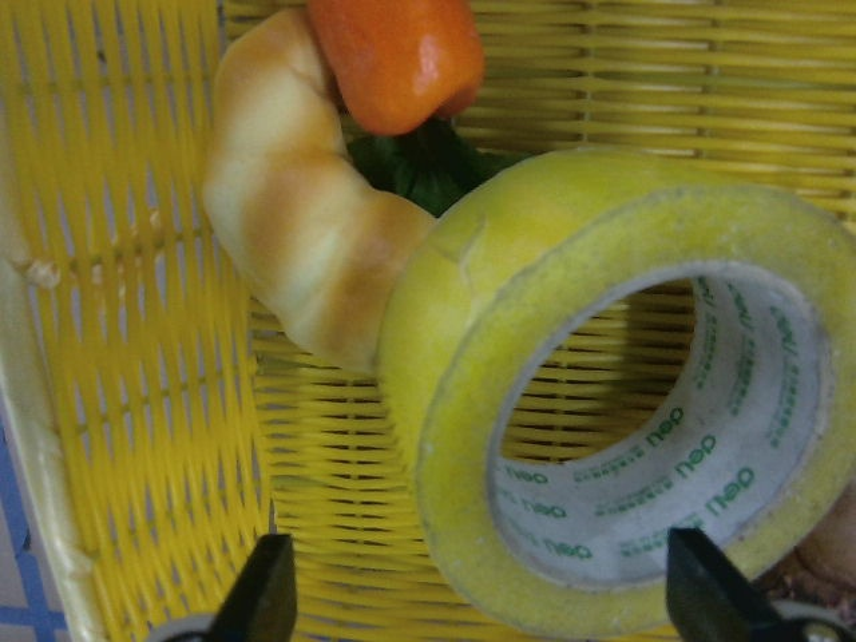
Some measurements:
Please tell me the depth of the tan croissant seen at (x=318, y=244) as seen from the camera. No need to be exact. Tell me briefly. 16 centimetres from the camera.
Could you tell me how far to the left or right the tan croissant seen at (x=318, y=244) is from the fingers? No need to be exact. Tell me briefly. About 4 centimetres to the left.
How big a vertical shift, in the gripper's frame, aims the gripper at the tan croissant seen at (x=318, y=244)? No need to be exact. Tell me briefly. Offset is 8 centimetres up.
